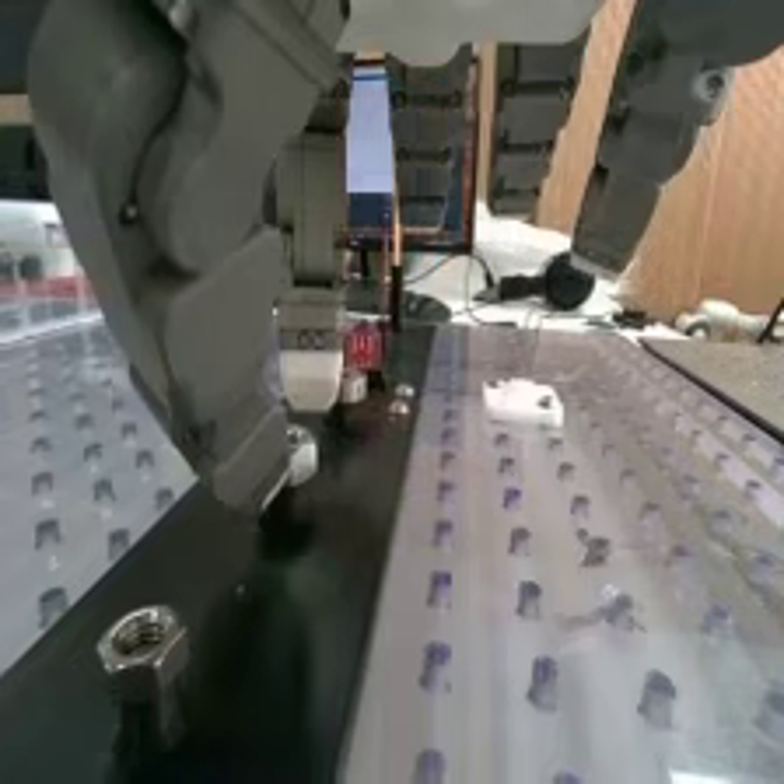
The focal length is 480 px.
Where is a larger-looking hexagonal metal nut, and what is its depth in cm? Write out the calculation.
Position in the image: (148, 649)
Opposite edges: (131, 613), (163, 694)
Size in pixels = sqrt((163 - 131)^2 + (694 - 613)^2) = 87 px
True size: about 1.4 cm
Distance from the camera = focal length * true size / size in pixels = 480 * 1.4 / 87 = 7.7 cm
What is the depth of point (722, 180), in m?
2.345
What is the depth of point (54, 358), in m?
0.314
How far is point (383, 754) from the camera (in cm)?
8.9
